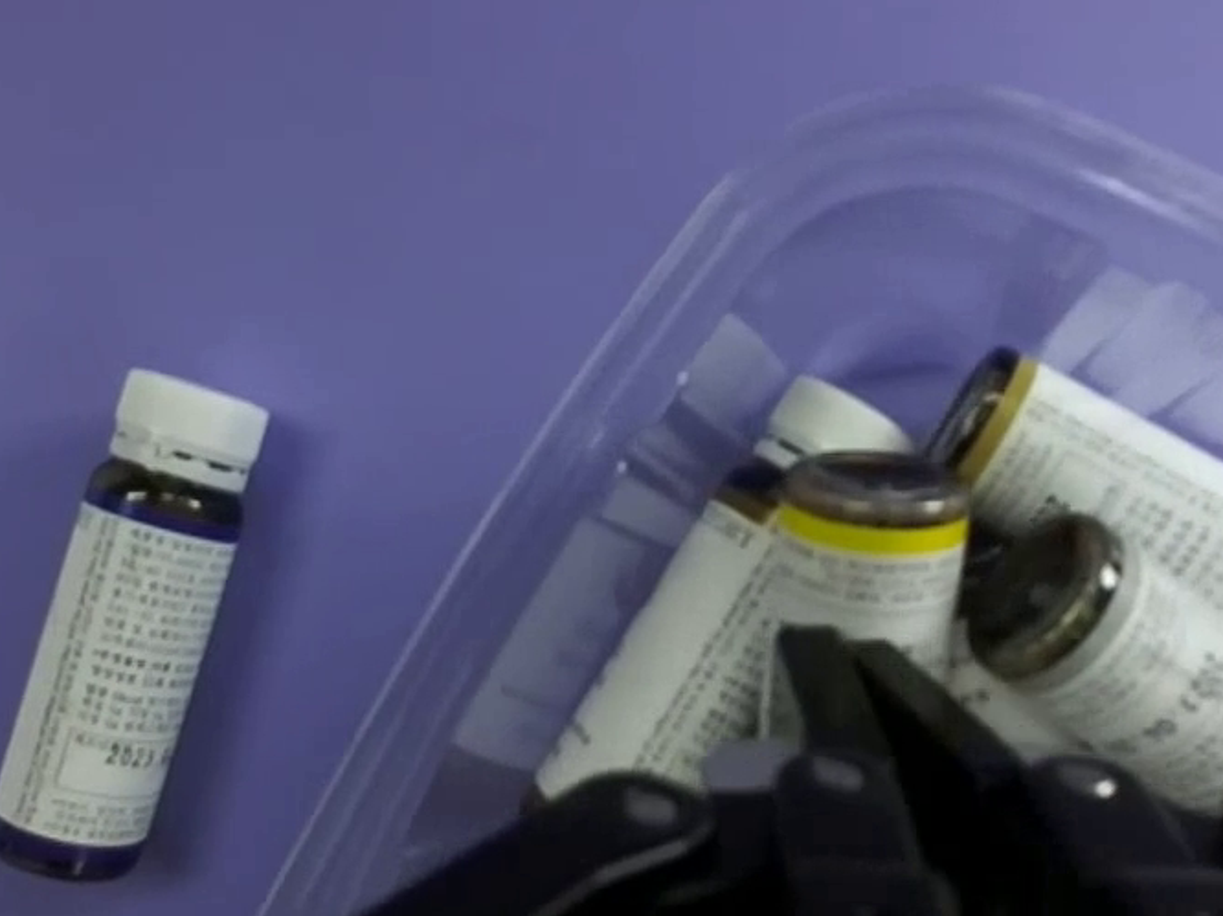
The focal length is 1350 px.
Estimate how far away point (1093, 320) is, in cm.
20.8
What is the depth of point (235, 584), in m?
0.23
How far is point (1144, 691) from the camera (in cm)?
16.5
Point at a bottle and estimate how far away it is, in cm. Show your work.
Pixel: (155, 535)
Edge pixels: (52, 876), (200, 387)
Apparent size = sqrt((200 - 52)^2 + (876 - 387)^2) = 511 px
Actual size ≈ 7.8 cm
Distance from the camera = focal length * actual size / apparent size = 1350 * 7.8 / 511 = 20.6 cm
